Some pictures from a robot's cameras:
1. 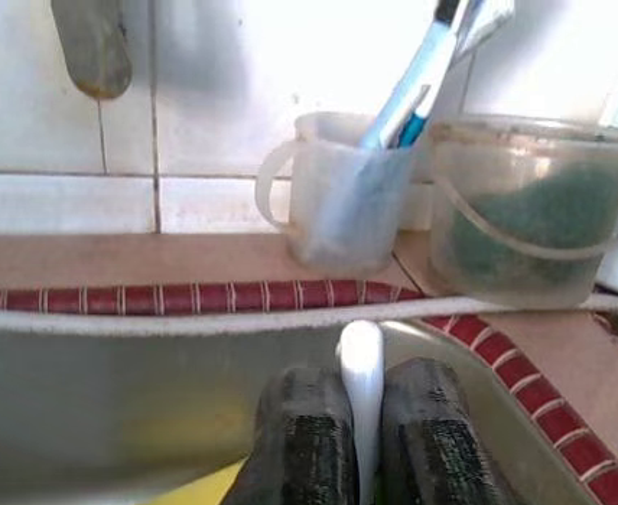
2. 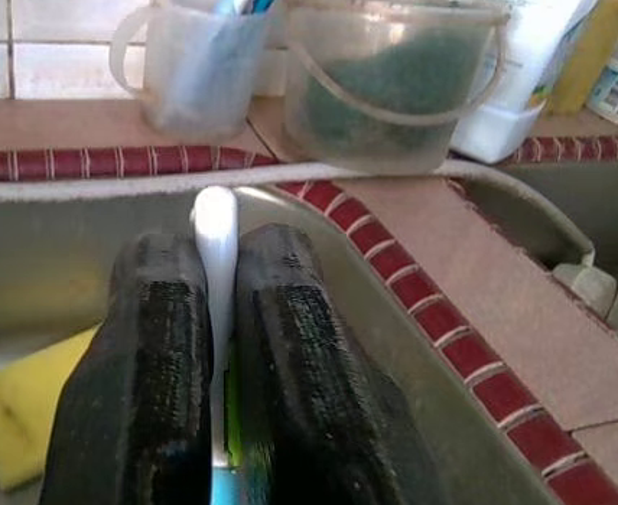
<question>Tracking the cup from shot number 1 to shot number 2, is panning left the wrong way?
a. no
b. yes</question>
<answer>a</answer>
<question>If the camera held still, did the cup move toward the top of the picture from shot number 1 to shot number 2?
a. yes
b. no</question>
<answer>a</answer>
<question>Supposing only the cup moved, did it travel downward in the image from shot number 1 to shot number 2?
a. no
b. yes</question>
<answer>a</answer>
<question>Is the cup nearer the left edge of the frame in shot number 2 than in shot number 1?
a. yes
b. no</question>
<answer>a</answer>
